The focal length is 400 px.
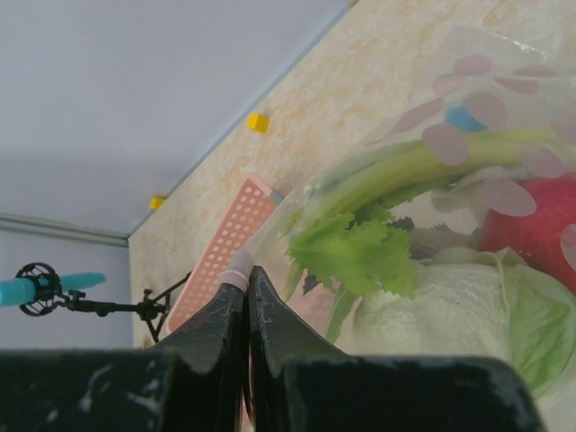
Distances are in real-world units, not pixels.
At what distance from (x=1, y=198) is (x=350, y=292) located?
88.3cm

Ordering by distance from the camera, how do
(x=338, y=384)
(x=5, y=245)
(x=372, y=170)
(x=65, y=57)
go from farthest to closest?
(x=5, y=245) → (x=65, y=57) → (x=372, y=170) → (x=338, y=384)

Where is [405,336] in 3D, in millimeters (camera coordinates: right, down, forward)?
(58, 60, 201)

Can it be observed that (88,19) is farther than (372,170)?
Yes

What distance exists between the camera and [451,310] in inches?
8.01

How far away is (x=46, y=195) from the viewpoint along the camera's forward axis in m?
0.825

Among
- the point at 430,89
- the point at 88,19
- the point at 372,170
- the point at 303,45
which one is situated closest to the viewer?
the point at 372,170

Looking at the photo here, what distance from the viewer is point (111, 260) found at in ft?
3.278

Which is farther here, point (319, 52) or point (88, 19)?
point (319, 52)

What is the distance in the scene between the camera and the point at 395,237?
0.203 m

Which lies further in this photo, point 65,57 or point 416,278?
point 65,57

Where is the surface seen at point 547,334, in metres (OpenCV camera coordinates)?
(0.133, 0.061, 0.211)

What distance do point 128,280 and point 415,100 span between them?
836 mm

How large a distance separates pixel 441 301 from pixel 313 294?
2.58 inches

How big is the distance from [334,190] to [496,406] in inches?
6.74

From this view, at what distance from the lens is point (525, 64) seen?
1.297ft

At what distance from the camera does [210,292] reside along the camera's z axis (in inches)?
24.82

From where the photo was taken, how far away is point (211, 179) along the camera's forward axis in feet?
2.508

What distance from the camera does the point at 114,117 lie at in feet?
2.260

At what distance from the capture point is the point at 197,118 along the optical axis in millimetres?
741

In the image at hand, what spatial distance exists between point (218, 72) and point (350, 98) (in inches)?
9.85

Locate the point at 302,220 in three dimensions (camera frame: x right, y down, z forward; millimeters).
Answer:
(7, 2, 197)

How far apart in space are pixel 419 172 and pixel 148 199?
2.677ft
